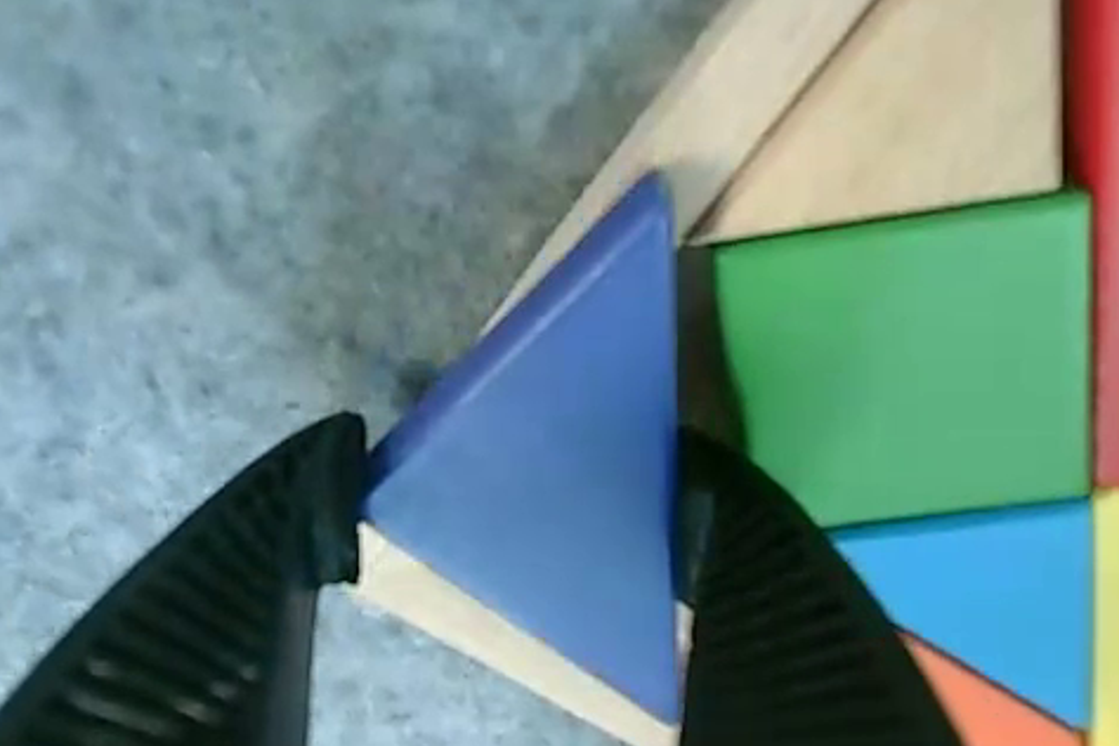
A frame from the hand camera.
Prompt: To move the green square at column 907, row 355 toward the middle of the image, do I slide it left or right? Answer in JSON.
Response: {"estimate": "left"}

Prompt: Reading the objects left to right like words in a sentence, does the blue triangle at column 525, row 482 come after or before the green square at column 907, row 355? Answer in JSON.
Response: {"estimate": "before"}

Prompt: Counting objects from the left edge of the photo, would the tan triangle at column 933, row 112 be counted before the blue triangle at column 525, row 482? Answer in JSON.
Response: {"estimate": "no"}

